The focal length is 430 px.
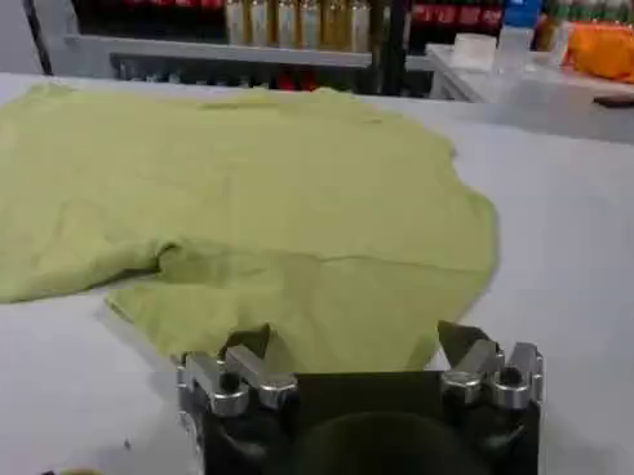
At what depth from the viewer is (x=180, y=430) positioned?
0.186 metres

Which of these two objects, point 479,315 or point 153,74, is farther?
point 153,74

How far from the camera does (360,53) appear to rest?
4.249 ft

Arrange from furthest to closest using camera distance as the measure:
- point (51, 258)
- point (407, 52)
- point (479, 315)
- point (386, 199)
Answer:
point (407, 52) > point (386, 199) > point (51, 258) > point (479, 315)

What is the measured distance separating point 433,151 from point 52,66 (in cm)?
124.7

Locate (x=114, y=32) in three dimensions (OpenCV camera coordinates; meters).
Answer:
(-0.595, -0.602, 1.304)

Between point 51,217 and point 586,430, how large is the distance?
366 millimetres

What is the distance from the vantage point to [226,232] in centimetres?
31.7

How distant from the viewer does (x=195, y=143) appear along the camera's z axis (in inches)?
18.18

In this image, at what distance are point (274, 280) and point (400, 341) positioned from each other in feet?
0.288

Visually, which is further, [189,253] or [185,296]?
[189,253]

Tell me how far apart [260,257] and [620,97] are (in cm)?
78.3

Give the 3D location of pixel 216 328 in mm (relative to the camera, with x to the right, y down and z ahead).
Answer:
(-54, 49, 235)

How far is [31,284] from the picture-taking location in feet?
0.863

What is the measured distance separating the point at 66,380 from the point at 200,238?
127mm

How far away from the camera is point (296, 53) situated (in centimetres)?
127.9

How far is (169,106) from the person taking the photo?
557mm

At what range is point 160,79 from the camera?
4.776 ft

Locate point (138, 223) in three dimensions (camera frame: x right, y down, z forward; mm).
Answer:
(-130, -10, 322)

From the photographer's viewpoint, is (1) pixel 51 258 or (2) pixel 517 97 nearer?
(1) pixel 51 258

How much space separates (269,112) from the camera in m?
0.561

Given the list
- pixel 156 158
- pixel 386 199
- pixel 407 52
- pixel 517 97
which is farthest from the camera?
pixel 407 52

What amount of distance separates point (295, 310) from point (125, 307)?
0.310ft
